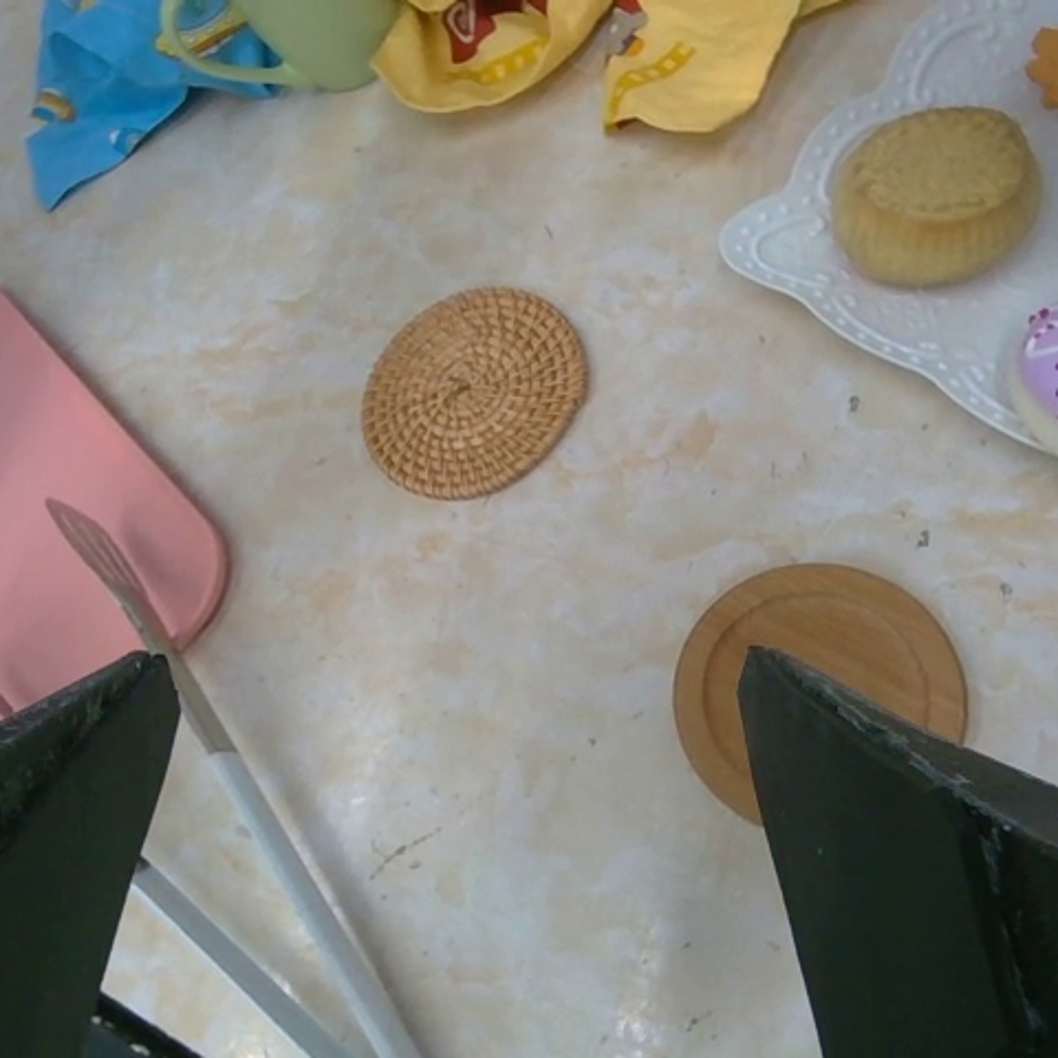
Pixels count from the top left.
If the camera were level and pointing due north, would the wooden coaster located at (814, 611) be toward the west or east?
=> east
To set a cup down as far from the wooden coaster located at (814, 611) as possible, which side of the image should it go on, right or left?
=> left
